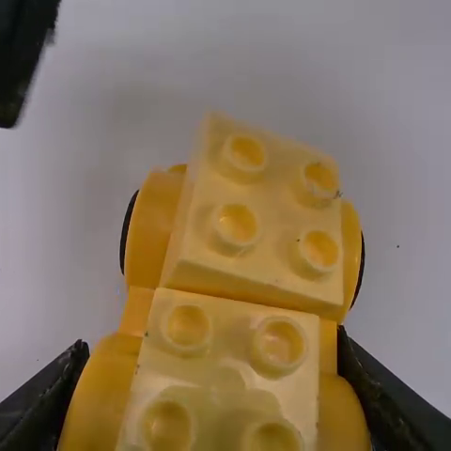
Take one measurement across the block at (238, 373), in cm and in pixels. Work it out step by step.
Real size ~ 3.1 cm
Endpoints: (135, 368), (317, 377)
Apparent size = sqrt((317 - 135)**2 + (377 - 368)**2) = 182 px
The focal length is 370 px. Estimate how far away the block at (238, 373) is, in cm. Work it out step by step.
Distance = focal length * real size / apparent size = 370 * 3.1 / 182 = 6.3 cm
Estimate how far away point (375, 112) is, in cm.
15.2
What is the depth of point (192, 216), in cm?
6.8
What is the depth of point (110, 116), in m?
0.15
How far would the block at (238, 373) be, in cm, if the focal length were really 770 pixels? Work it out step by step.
Distance = focal length * real size / apparent size = 770 * 3.1 / 182 = 13.1 cm
